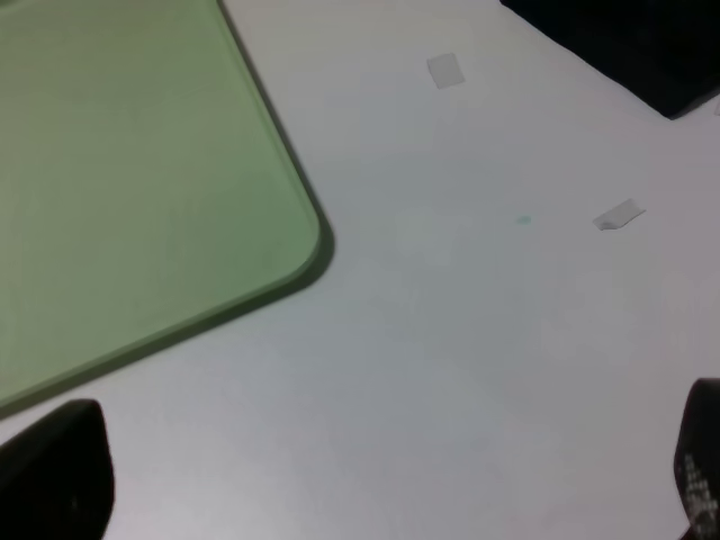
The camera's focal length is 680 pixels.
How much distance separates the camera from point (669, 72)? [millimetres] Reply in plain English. I'd say 441 millimeters.
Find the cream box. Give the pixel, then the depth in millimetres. The camera can't see the cream box from here.
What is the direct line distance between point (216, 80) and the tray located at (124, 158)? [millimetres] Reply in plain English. I get 89 millimeters.
